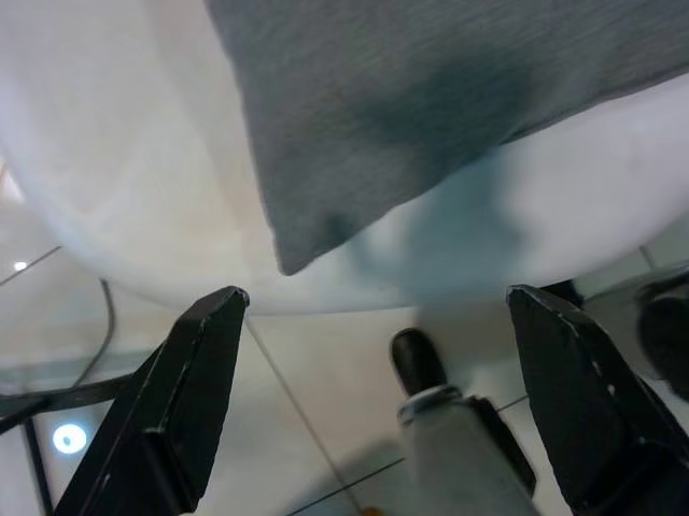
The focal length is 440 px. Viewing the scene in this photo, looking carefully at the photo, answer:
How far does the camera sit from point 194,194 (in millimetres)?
256

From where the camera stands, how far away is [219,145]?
0.823ft

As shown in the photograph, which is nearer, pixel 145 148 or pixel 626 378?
pixel 626 378

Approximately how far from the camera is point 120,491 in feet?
0.21

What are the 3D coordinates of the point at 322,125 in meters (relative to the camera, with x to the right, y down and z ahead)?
(-0.013, -0.064, 0.212)

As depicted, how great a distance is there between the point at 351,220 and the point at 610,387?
167mm

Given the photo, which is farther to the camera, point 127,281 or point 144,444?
point 127,281

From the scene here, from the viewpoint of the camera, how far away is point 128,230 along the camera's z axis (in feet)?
0.87

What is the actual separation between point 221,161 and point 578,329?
0.709ft

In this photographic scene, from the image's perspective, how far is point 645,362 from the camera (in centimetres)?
33.5

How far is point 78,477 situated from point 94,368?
2.590 feet

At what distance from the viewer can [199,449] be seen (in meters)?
0.08

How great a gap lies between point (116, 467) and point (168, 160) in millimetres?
228

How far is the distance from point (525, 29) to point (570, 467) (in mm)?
165

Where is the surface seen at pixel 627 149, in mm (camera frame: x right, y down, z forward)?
(139, -54, 216)

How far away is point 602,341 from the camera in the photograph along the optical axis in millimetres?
80

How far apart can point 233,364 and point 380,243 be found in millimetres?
142

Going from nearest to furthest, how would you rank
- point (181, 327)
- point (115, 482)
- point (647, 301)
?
point (115, 482), point (181, 327), point (647, 301)

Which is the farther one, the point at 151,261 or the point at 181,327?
the point at 151,261

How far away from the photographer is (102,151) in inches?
10.50

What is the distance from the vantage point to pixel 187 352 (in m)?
0.08

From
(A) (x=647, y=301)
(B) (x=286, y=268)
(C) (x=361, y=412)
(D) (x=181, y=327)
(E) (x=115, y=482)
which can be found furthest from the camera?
(C) (x=361, y=412)

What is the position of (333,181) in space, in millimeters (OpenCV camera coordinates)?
(-8, -38, 221)
